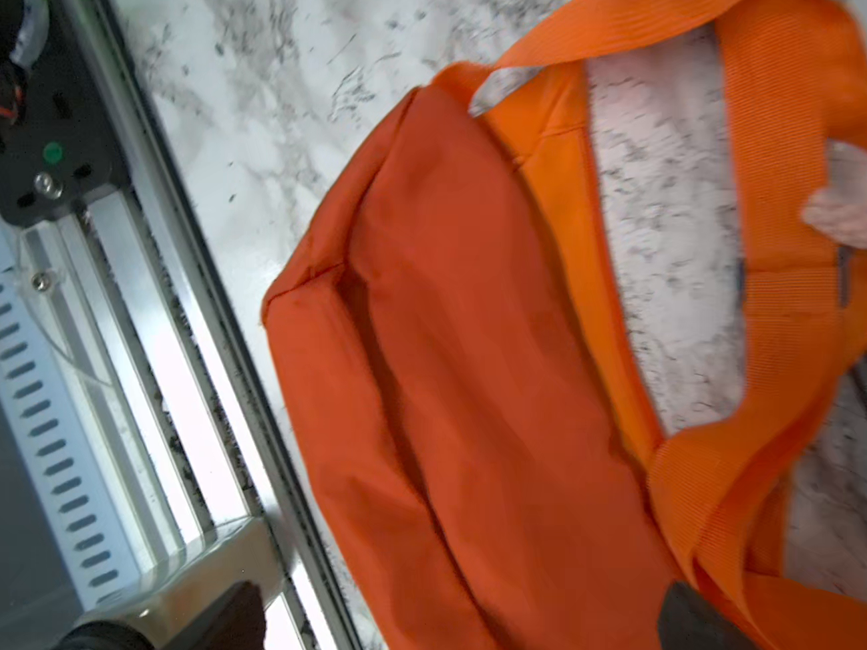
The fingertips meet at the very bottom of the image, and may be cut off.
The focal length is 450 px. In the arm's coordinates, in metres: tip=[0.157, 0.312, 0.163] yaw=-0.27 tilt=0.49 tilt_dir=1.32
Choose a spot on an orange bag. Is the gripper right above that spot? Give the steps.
Orange bag: pixel (481, 443)
Where the gripper would land: (470, 479)
Offset right in the picture: about 0.006 m
Offset up in the picture: about 0.016 m
Picture right, in the arm's axes = (cos(yaw), sin(yaw)) = (cos(-0.27), sin(-0.27)) = (0.964, -0.267)
Picture up, in the arm's axes = (-sin(yaw), cos(yaw)) = (0.267, 0.964)
Move = offset right * picture right + offset up * picture up = 0.006 * (0.964, -0.267) + 0.016 * (0.267, 0.964) = (0.010, 0.014) m
New position = tip + move = (0.157, 0.312) + (0.010, 0.014) = (0.167, 0.326) m
Distance to move = sqrt(0.010^2 + 0.014^2) = 0.017 m
Lined up (within 0.02 m)? 0.017 < 0.02, so yes
